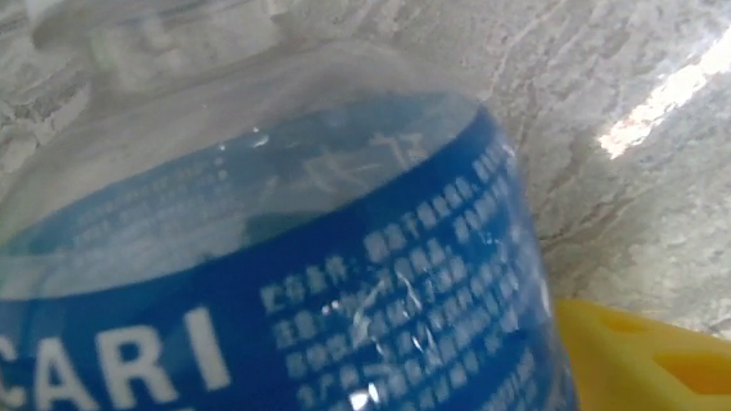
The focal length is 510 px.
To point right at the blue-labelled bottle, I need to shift 7 mm left and 39 mm up.
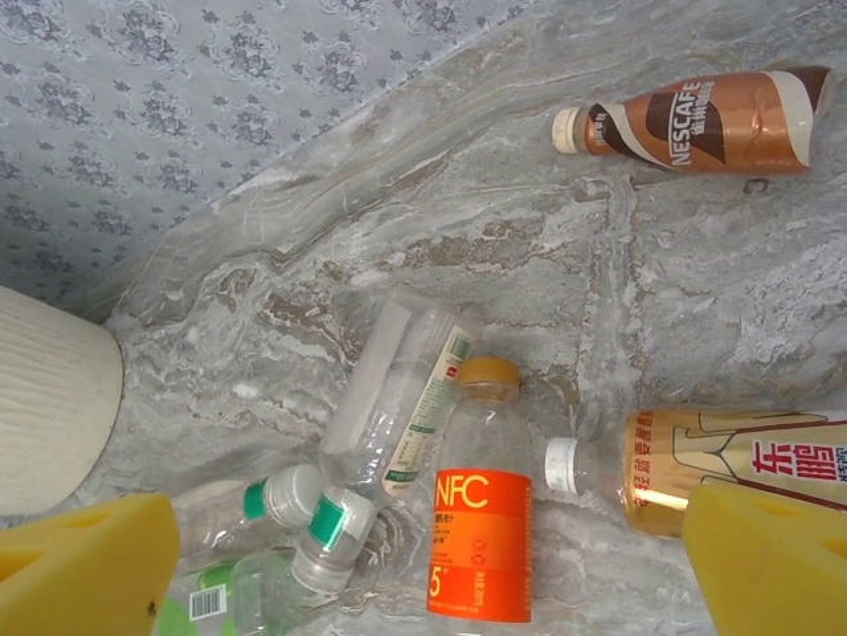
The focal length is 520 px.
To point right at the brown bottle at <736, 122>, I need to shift 177 mm right and 49 mm up.
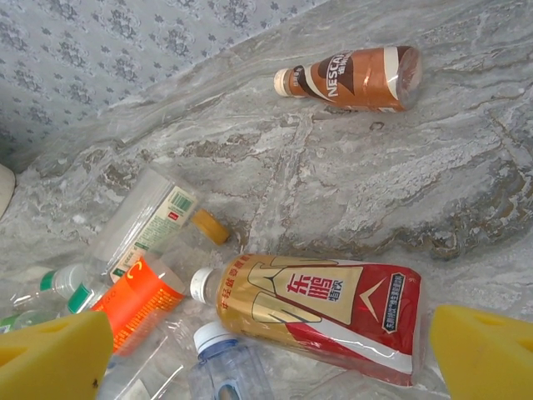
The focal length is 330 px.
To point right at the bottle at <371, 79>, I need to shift 92 mm right and 46 mm up.
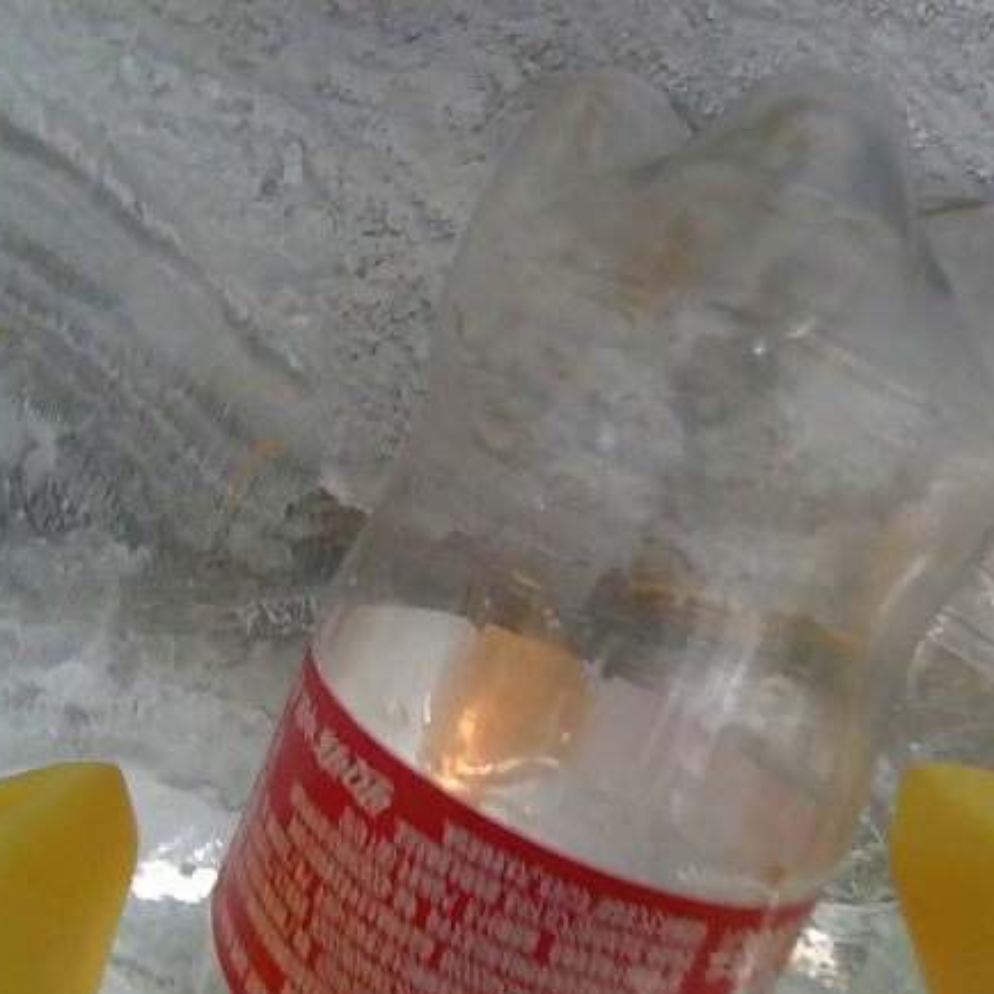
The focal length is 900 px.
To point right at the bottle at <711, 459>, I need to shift 28 mm right and 20 mm up.
